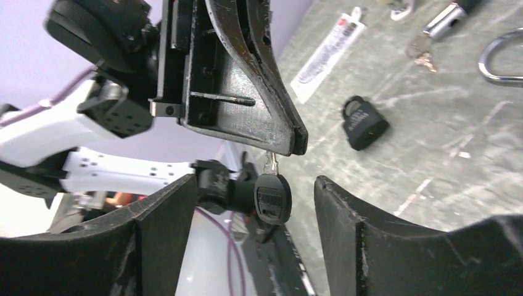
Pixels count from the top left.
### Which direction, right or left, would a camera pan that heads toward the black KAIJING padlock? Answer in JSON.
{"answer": "right"}

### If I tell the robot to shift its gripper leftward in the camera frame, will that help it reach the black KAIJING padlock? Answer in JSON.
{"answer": "no"}

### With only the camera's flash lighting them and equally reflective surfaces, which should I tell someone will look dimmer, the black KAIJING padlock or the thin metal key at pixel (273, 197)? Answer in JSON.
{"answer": "the black KAIJING padlock"}

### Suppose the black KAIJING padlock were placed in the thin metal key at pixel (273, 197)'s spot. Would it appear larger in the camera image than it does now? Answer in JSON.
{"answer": "yes"}

